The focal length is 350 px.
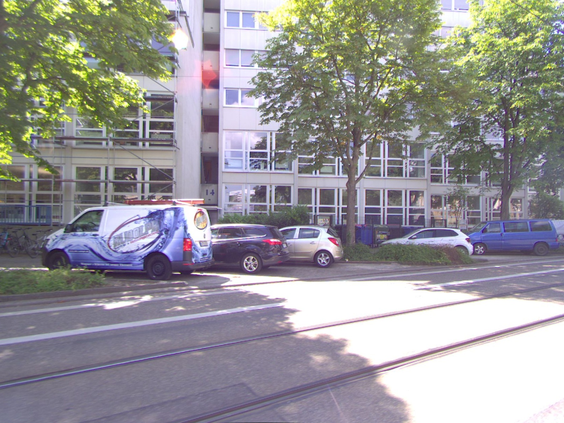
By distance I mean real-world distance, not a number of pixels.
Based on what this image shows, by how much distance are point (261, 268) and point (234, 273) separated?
1.42 metres

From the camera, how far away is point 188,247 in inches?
347

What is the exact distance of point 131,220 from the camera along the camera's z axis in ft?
29.3

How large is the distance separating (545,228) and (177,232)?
19.8 metres

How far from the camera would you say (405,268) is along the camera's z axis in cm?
1195

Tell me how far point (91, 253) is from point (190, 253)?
106 inches

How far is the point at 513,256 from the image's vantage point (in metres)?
16.5

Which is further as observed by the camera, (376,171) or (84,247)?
(376,171)

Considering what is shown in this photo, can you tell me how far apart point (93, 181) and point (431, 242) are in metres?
18.3

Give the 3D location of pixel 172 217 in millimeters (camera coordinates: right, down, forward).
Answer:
(-2814, 147, 8789)

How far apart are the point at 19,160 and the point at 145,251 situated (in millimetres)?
12820

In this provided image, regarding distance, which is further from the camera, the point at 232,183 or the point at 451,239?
the point at 232,183

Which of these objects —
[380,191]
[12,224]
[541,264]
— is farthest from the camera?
[380,191]

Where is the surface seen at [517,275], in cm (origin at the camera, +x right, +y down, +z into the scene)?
(684, 178, 1044)

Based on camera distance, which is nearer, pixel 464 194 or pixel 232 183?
pixel 232 183

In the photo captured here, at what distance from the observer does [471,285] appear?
332 inches

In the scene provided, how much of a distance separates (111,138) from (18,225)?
5.58 meters

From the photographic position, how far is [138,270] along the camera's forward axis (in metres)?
10.3

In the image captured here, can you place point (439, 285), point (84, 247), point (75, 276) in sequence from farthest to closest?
1. point (84, 247)
2. point (439, 285)
3. point (75, 276)

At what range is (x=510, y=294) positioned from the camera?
7467 millimetres

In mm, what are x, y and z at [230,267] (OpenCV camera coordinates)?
(-1713, 1778, 11356)

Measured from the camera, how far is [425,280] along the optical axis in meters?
9.40

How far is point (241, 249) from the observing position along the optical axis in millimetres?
10758
